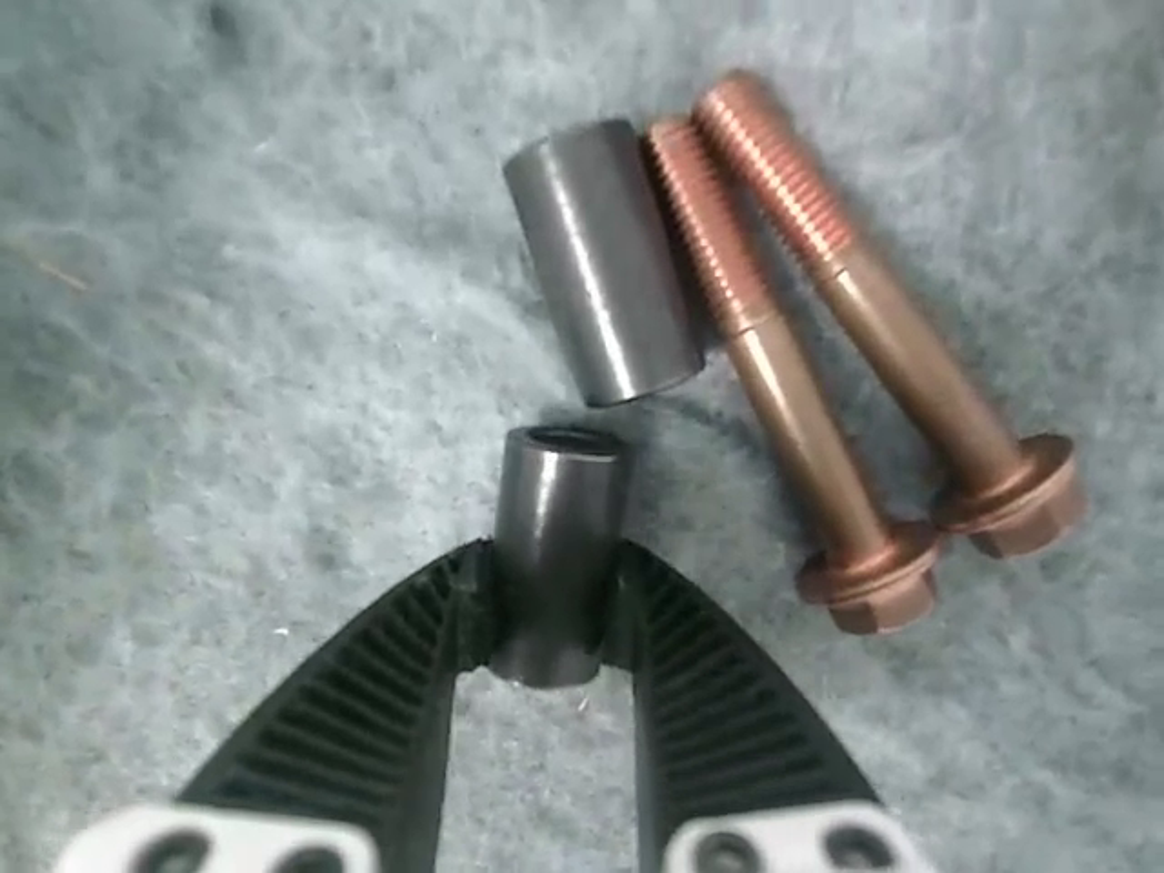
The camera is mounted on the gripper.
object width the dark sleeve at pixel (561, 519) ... 1.6 cm
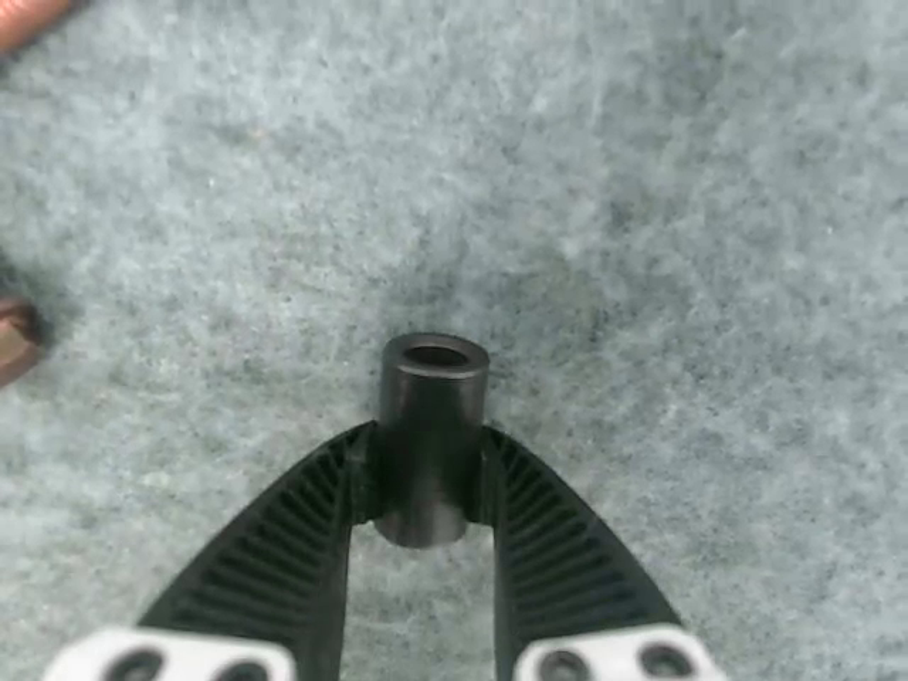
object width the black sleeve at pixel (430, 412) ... 1.7 cm
